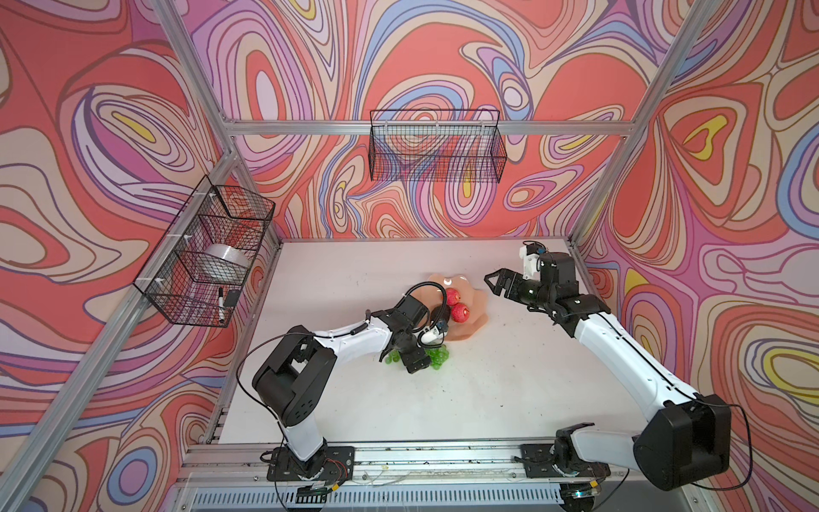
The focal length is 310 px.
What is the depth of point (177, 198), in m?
0.747
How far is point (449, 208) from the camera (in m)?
1.180
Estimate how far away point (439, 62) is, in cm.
82.5
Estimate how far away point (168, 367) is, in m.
0.720
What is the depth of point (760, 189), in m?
0.605
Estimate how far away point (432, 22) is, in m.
0.765
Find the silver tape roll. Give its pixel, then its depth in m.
(237, 259), 0.745 m
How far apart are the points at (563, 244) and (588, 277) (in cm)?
15.7
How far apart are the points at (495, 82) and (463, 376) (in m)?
0.826
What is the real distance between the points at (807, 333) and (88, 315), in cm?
122.9
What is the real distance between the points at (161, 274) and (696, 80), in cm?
129.0
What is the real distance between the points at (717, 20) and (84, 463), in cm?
153.0
